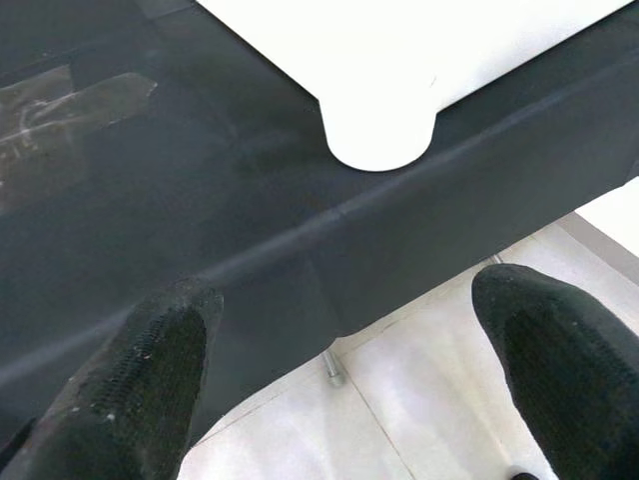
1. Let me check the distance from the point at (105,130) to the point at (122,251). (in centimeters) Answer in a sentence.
The Euclidean distance from the point at (105,130) to the point at (122,251) measures 12.9cm.
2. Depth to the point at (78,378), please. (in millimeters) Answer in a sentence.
The distance between the lens and the point at (78,378) is 63mm.
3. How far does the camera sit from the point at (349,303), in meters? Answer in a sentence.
The estimated depth of the point at (349,303) from the camera is 0.295m.
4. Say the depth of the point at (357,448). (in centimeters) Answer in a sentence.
Looking through the camera, the point at (357,448) is about 77.6cm away.
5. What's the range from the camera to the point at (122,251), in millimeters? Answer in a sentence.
The point at (122,251) lies at roughly 249mm from the camera.
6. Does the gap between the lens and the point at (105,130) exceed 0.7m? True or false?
False
